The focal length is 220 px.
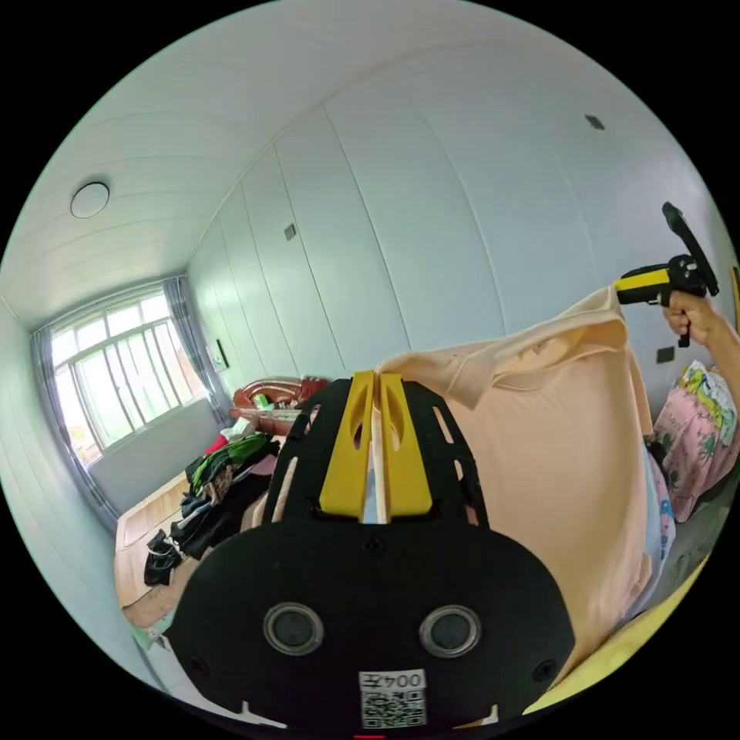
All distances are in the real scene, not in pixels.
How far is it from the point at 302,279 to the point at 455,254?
1.358 meters

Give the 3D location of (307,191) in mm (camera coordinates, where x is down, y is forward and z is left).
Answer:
(-1593, 1420, 564)

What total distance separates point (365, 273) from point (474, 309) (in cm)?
83.4

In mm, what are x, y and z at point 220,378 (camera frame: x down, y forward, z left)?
(47, 4030, 3274)

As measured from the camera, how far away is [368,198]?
1.257m

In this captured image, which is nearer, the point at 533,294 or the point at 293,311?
the point at 533,294

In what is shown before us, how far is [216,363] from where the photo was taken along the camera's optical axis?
3.813m

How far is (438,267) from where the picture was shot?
1.280 m

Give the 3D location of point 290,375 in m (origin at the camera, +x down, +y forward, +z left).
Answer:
(-0.011, 2.576, 1.018)

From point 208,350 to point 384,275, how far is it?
14.097 feet

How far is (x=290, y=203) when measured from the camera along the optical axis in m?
1.542

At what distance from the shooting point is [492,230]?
1.012 metres

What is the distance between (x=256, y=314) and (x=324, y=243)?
1403mm

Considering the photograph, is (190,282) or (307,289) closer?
(307,289)

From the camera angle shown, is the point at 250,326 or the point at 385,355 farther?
the point at 250,326

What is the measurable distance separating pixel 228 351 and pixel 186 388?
182.3cm

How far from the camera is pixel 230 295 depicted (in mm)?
2619

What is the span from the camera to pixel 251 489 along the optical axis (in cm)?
162.1

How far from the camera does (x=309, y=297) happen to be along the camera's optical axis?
6.249 ft

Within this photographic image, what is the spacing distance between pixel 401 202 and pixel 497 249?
27.60 inches

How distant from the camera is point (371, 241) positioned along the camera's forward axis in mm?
1406

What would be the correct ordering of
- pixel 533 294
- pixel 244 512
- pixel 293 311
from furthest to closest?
pixel 293 311 → pixel 244 512 → pixel 533 294

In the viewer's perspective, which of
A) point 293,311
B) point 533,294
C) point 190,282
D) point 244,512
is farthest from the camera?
point 190,282
